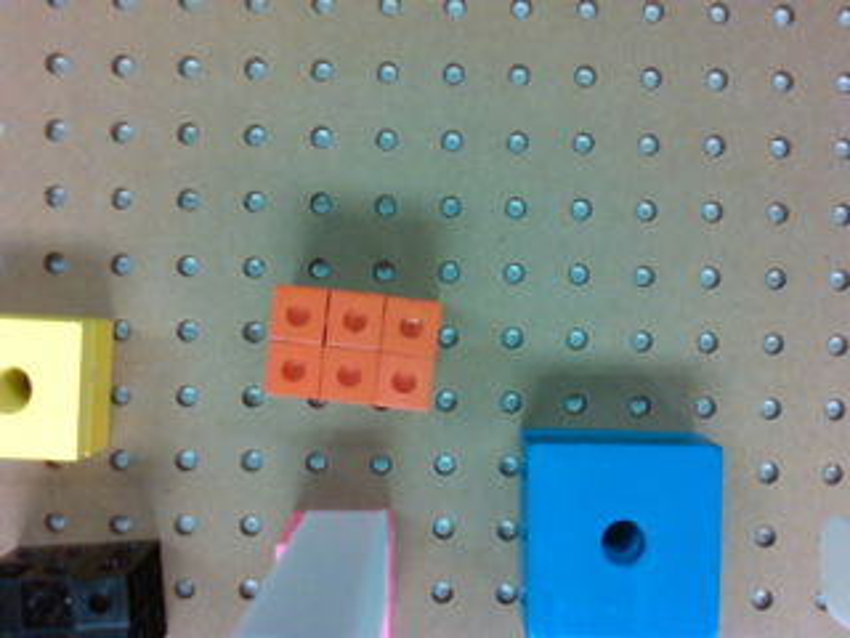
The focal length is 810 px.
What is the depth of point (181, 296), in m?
0.318
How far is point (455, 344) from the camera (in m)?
0.319
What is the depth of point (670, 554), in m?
0.292
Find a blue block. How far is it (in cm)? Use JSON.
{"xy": [620, 506], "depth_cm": 29.1}
